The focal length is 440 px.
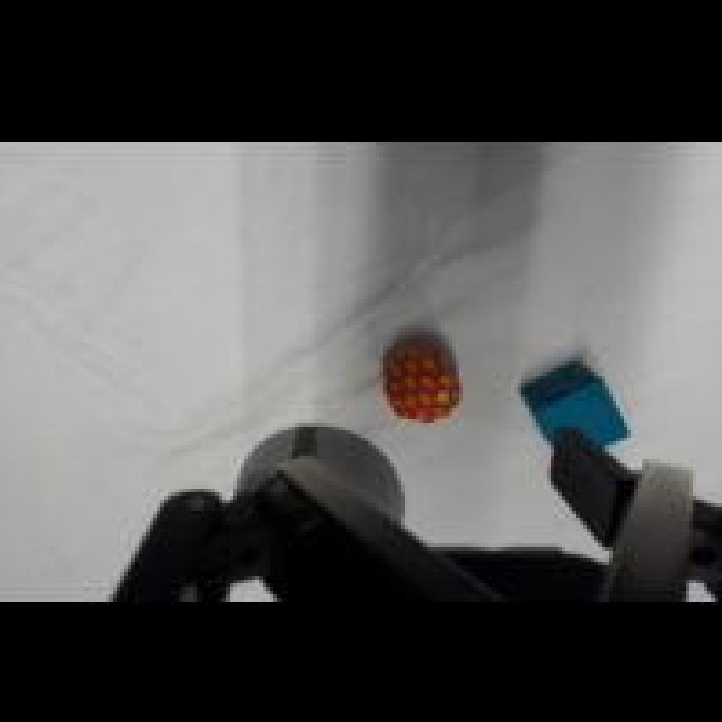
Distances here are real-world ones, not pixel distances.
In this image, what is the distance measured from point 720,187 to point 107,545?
672mm

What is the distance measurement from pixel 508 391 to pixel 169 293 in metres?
0.33

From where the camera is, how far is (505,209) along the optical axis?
0.37m

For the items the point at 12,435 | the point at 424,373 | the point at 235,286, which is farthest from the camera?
the point at 12,435

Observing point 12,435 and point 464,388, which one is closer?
point 464,388

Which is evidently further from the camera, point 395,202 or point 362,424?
point 362,424

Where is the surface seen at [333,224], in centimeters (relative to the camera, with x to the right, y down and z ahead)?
(-2.4, -11.7, 38.0)

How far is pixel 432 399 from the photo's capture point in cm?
35.6

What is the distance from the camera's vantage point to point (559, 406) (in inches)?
13.97

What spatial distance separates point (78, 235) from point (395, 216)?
11.17 inches

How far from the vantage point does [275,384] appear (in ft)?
1.38

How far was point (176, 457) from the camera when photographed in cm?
44.6

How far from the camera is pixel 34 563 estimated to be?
1.612ft

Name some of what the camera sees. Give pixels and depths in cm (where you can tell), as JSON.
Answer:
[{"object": "black linkage", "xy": [359, 556]}, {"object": "blue cube", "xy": [577, 402], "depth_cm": 35.3}]

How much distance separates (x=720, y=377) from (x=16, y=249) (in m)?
0.64

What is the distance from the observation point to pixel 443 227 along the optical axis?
377mm

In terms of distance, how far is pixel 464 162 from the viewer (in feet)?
1.19

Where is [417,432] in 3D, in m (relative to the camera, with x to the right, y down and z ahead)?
(0.054, 0.069, 0.426)
